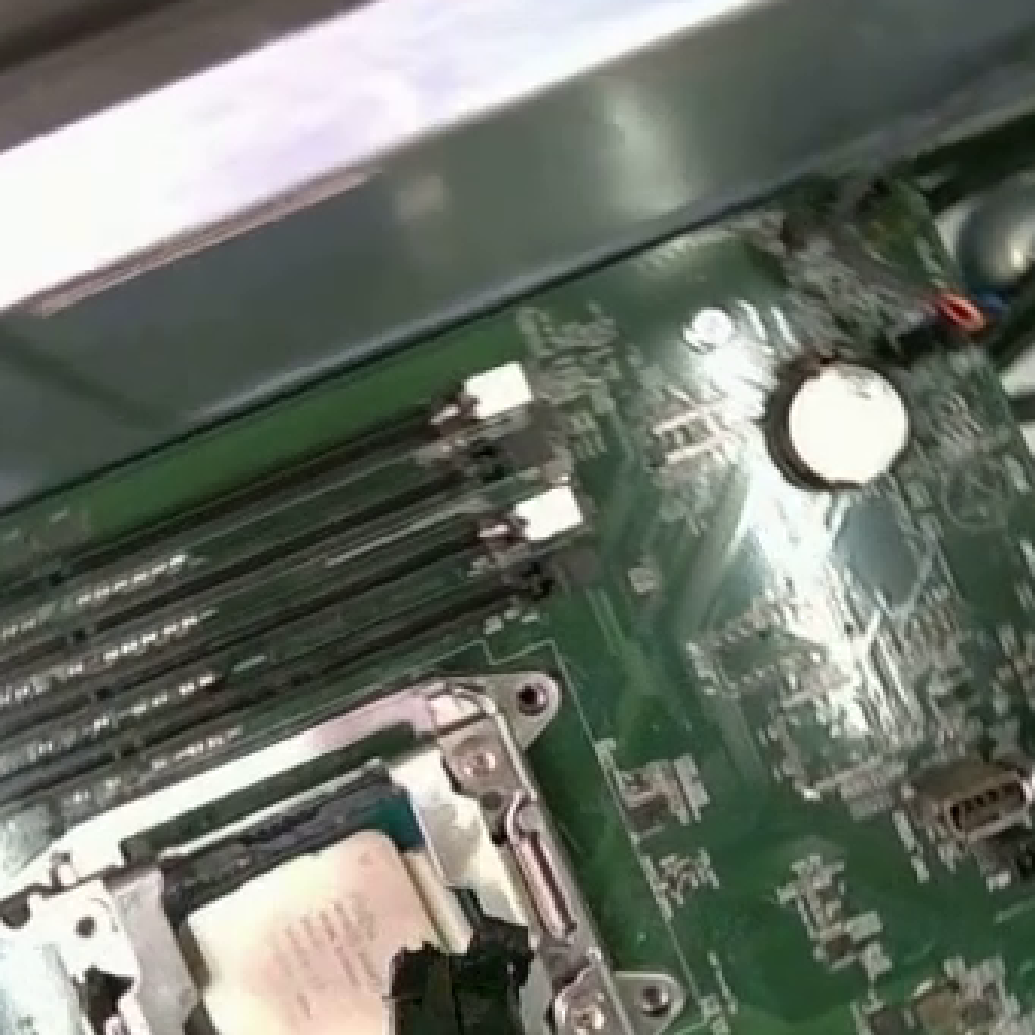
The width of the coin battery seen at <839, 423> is 2.5 centimeters.
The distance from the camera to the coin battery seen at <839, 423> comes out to 20.3 centimeters.
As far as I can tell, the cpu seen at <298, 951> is 19.8 centimeters from the camera.
